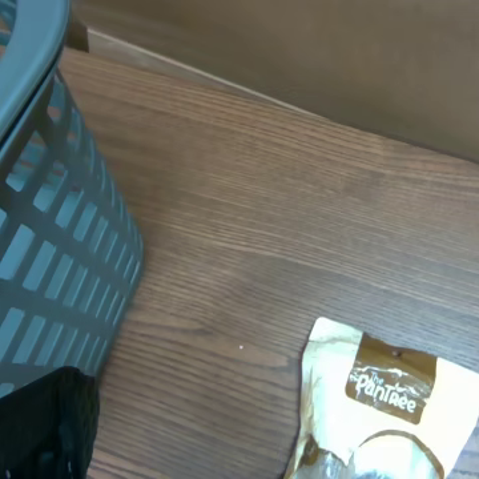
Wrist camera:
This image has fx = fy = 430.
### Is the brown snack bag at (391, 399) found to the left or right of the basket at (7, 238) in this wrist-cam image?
Right.

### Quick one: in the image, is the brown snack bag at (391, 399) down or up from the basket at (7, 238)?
Down.

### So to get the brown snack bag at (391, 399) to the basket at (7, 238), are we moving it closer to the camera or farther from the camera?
Closer.

